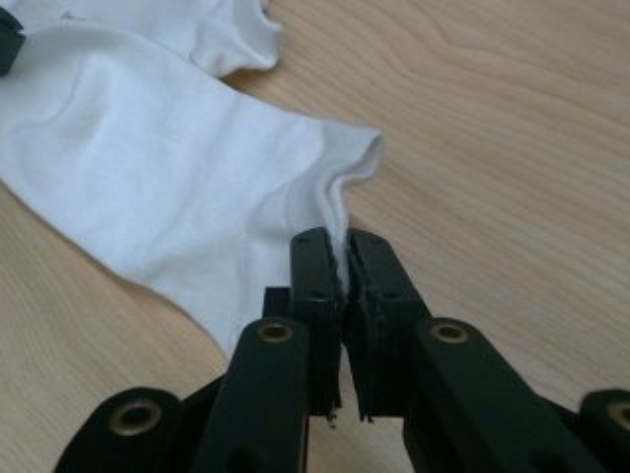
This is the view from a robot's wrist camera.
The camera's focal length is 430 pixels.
The distance between the lens and the spot at pixel column 209, row 292 is 136 mm.
The estimated distance from the spot at pixel column 107, row 393 to the spot at pixel column 599, row 361 is 159 mm.
The camera depth at the spot at pixel column 599, row 361 is 137 mm.
The distance from the camera to the spot at pixel column 280, row 164 comes out to 143 mm.
In this image, the depth of the spot at pixel column 221, row 316 is roughly 134 mm.
The direct distance between the spot at pixel column 209, row 292 and the spot at pixel column 251, row 300 works out to 18 mm.
Along the camera's viewing axis, the spot at pixel column 107, row 393 is 139 mm out.
